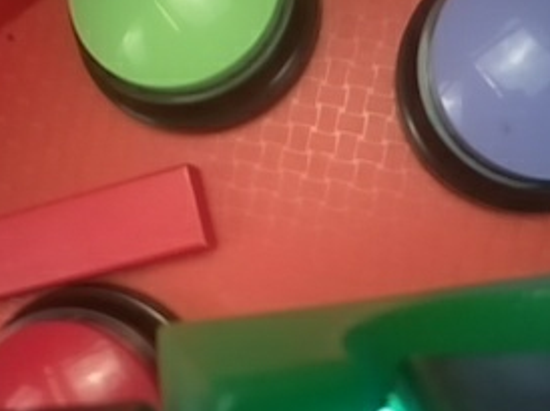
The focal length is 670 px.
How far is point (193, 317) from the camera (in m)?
0.237
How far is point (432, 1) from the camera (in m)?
0.213
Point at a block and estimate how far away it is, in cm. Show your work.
Position in the image: (89, 235)
Edges: (73, 197), (93, 276)
Size in pixels = √((93 − 73)² + (276 − 197)²) = 81 px
True size ≈ 2.9 cm
Depth = focal length × true size ÷ size in pixels = 670 × 2.9 ÷ 81 = 24.0 cm
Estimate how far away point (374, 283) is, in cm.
23.0
